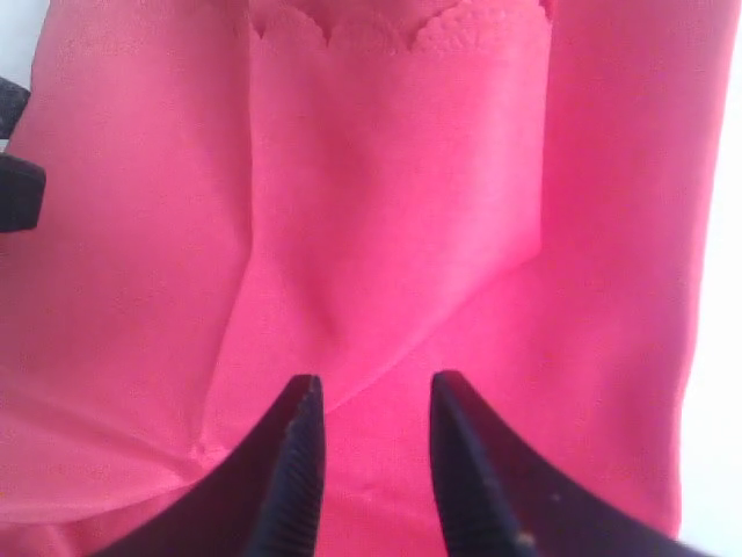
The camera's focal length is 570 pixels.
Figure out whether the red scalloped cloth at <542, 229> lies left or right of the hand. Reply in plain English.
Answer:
Compared with the jaws, the red scalloped cloth at <542, 229> is off to the right.
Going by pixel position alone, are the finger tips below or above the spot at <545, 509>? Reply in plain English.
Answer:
In the photo, the finger tips are above the spot at <545, 509>.
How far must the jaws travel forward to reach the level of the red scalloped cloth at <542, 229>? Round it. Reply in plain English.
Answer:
Along where the gripper points, the separation between its tips and the red scalloped cloth at <542, 229> is 9 centimetres.
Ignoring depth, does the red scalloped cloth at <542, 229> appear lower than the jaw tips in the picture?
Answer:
No.
